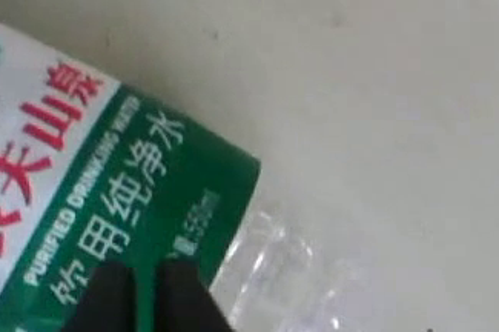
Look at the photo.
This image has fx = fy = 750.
wrist cam up-down from the tool axis to the bottle at [295, 325]: down 5.5cm
the bottle at [295, 325] horizontal side vs hand: right
TCP approach offset of the bottle at [295, 325]: 7.3cm
